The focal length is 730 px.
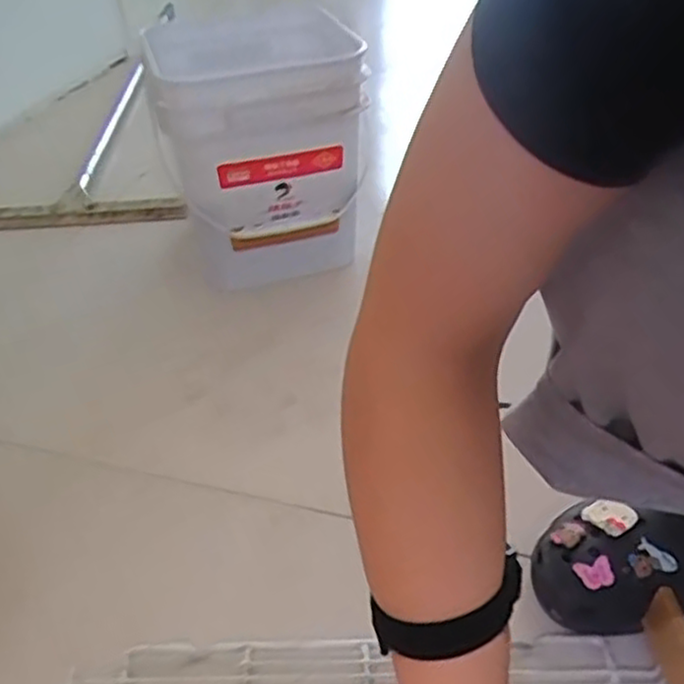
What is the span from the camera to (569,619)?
550 mm

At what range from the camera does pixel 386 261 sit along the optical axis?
13.57 inches

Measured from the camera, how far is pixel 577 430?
0.36 metres

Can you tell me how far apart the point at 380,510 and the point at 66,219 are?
90.9cm

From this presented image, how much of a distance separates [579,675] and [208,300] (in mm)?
593

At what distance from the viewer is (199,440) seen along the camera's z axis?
0.74 m

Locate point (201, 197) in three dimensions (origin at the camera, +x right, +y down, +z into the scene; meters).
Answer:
(-0.162, -0.166, 0.843)

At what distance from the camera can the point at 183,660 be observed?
56.2 centimetres

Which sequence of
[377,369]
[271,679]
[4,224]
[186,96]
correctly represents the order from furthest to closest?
[4,224], [186,96], [271,679], [377,369]

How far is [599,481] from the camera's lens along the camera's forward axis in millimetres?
380

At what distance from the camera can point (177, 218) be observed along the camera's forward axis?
1.09 m

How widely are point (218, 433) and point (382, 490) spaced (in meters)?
0.44

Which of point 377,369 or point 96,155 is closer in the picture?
point 377,369

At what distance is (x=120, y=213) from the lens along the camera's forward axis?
1110mm

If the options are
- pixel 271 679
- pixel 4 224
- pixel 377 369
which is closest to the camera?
pixel 377 369

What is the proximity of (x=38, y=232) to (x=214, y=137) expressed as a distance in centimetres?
43.5

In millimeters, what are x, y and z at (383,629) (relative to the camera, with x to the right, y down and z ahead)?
(21, 146, 370)

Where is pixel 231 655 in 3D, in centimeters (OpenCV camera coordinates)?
(-8.4, 24.0, 55.3)

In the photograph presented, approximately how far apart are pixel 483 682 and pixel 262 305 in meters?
0.62

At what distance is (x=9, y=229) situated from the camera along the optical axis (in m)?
1.10

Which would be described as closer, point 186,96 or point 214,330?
point 186,96

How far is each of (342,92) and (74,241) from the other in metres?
0.48

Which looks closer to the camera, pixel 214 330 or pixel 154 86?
pixel 154 86
